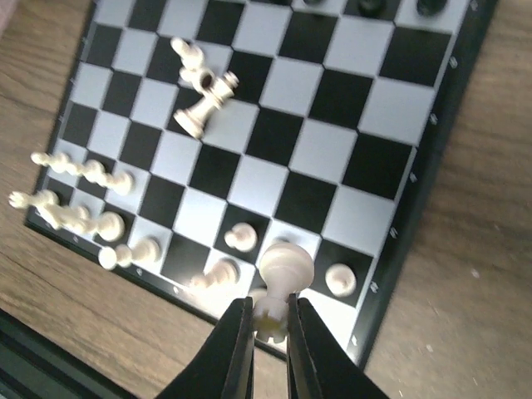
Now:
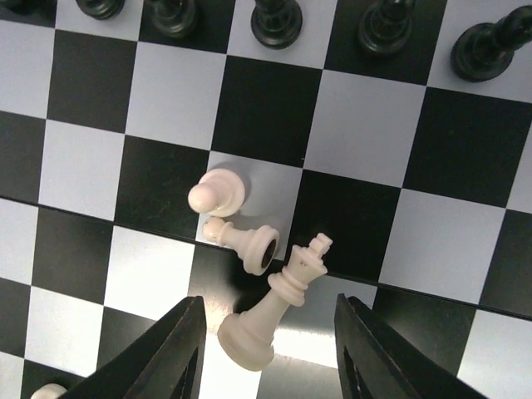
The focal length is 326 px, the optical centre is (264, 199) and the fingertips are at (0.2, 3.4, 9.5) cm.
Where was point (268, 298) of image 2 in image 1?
[203, 103]
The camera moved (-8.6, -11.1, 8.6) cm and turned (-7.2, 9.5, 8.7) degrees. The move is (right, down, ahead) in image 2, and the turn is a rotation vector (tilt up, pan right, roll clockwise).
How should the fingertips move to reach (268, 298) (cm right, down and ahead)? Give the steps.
In image 1: (203, 103)
Lens distortion: small
Corrected for the turn = (203, 103) rotated by (7.2, -9.5, -8.7) degrees = (122, 66)
Disparity in y = 66 - 298 = -232 px
Pixels from centre = 66 - 199 = -133 px
Depth = (focal length * move down - pixels from centre * move ahead) / disparity = (326 * (-11.1) - (-133) * 8.6) / (-232) = (-3618.6 - (-1143.8)) / (-232) = -2474.8 / (-232) = 10.7 cm
Right of the camera = (x - centre x) * depth / focal length = (268 - 264) * 10.7 / 326 = 0.1 cm
Down from the camera = (y - centre y) * depth / focal length = (298 - 199) * 10.7 / 326 = 3.2 cm
From the fingertips = (right, down, depth) - fingertips = (0.1, 3.2, 10.7) - (0.2, 3.4, 9.5) = (-0.1, -0.2, 1.2) cm
Would the fingertips close on that exact spot? maybe
